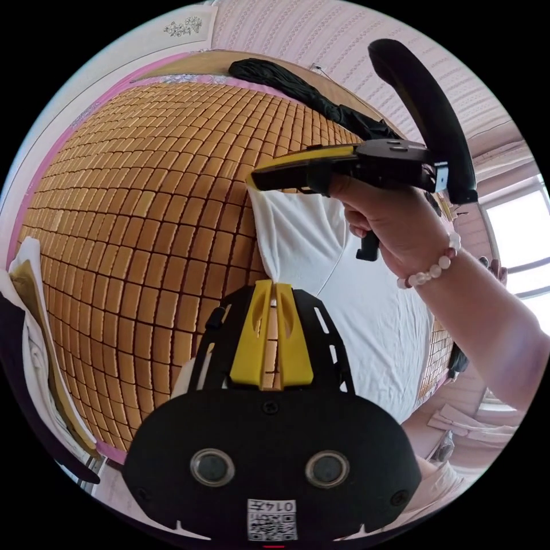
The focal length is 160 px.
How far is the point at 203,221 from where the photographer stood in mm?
195

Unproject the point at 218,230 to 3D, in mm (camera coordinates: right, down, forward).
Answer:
(-78, -66, 202)

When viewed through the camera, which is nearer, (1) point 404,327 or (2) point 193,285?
(2) point 193,285

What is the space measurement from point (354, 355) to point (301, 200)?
11.24 inches

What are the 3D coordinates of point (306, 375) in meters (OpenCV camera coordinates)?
(0.013, 0.040, 0.060)

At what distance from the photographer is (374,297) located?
289 millimetres

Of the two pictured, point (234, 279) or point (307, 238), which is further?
point (307, 238)

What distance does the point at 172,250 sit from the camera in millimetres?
178

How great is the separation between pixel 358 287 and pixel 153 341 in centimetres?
33.0

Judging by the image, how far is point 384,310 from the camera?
0.298 m

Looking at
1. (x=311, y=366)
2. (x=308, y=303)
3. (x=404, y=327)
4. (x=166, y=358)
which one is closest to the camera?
(x=311, y=366)

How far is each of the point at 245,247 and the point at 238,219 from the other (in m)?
0.042

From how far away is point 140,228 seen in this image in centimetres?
16.4

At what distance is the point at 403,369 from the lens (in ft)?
1.026

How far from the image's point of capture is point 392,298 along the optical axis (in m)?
0.315

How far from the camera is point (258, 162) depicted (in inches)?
9.35

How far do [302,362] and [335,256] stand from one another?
0.750 ft

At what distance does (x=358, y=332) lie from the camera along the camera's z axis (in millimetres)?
262

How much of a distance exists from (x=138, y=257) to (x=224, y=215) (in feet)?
0.425

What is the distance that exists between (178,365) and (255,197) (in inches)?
9.75

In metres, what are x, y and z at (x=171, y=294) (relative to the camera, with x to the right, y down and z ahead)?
(-0.128, 0.017, 0.171)

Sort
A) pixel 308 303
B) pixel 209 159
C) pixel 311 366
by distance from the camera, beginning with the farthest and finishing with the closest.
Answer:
pixel 209 159 > pixel 308 303 > pixel 311 366

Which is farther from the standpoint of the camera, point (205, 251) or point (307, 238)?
point (307, 238)
